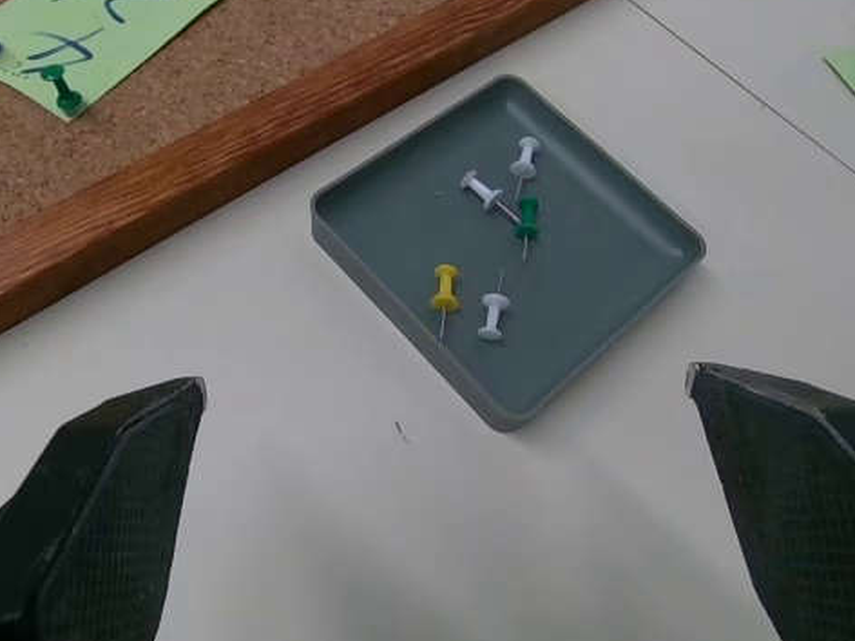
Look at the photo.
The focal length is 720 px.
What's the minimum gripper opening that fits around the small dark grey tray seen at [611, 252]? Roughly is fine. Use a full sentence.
The real-world width of the small dark grey tray seen at [611, 252] is close to 9 centimetres.
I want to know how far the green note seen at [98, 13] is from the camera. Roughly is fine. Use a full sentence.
The depth of the green note seen at [98, 13] is 23 centimetres.
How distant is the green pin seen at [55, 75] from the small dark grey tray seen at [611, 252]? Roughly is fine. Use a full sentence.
The direct distance between the small dark grey tray seen at [611, 252] and the green pin seen at [55, 75] works out to 17 centimetres.
